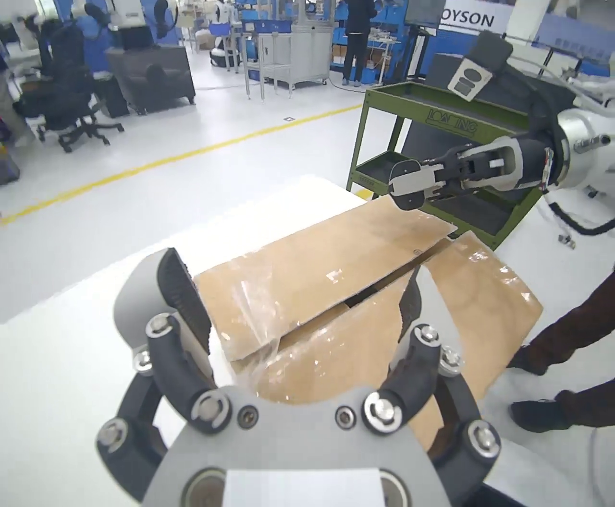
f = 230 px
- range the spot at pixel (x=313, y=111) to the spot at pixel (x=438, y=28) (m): 3.6
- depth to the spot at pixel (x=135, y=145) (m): 2.2
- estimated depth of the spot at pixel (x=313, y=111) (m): 3.2
